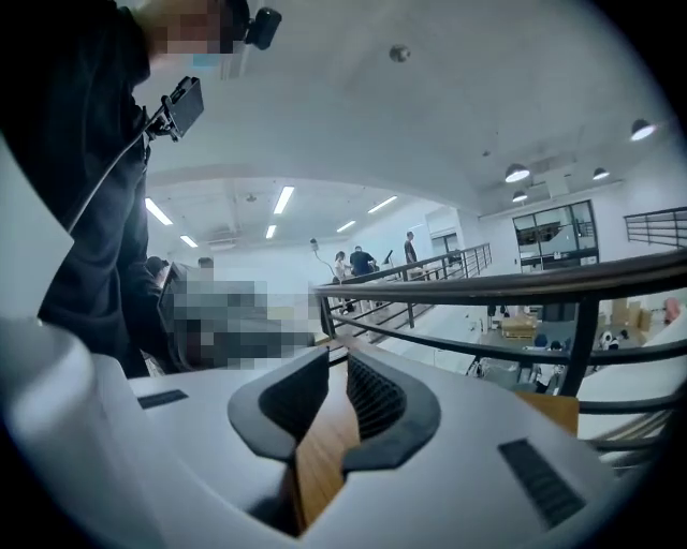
How far away does the point at x=345, y=159 sit from the point where this was shot?
Answer: 1704 millimeters.
Find the depth of the point at x=355, y=149.
Answer: 1773 millimeters.
So which is further, the point at x=444, y=249 or the point at x=210, y=168?
Answer: The point at x=444, y=249.
